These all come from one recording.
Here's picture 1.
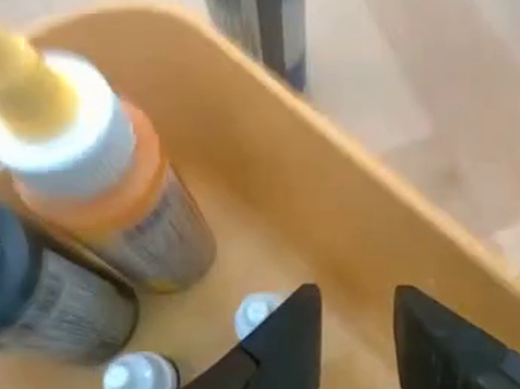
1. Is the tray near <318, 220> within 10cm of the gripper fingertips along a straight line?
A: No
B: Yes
B
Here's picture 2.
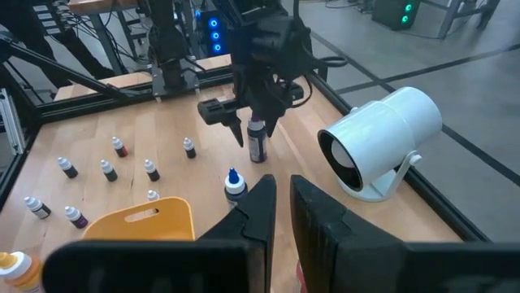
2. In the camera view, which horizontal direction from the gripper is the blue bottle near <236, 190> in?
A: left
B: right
A
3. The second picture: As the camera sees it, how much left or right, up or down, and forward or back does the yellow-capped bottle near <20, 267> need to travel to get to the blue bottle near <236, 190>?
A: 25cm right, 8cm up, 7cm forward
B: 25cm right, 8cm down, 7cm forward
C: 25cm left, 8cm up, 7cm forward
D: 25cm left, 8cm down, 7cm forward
A
